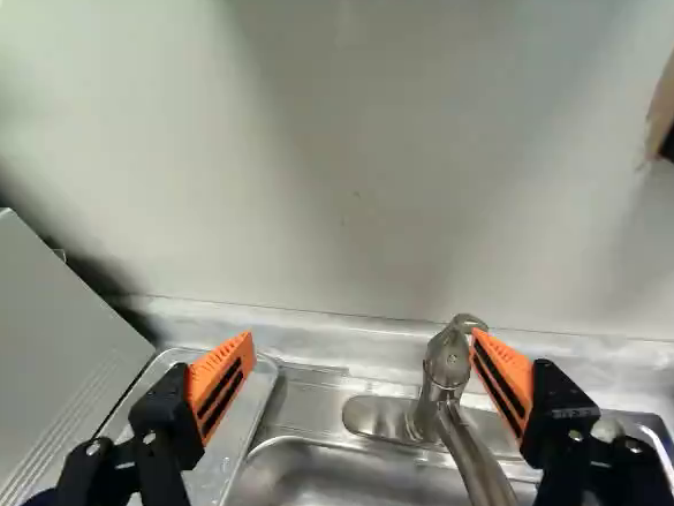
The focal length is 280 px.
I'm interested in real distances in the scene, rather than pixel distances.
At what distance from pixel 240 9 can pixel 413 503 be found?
0.664 meters

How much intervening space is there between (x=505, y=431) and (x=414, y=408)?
0.407 ft

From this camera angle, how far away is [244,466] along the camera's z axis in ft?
1.200

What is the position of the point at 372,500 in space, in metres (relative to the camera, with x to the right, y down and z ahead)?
(0.061, 0.431, 0.442)

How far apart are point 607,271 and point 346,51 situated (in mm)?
338

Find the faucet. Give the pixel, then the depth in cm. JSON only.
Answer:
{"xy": [478, 471], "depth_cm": 17.7}

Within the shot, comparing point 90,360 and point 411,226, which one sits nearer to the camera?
point 411,226

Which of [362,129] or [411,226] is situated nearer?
[362,129]

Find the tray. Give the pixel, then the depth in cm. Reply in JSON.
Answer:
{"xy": [236, 429], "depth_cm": 40.2}

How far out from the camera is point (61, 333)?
14.43 inches

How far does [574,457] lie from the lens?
8.4 centimetres

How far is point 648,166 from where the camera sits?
20.7 cm

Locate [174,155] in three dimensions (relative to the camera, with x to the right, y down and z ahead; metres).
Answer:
(-0.171, -0.102, 0.314)

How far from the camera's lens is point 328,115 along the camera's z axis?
24.9cm

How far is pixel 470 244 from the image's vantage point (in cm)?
29.5

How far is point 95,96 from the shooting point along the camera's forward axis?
29.2 centimetres

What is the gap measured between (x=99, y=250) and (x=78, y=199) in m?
0.099

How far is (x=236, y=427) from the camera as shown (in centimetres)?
40.4

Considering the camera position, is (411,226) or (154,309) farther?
(154,309)
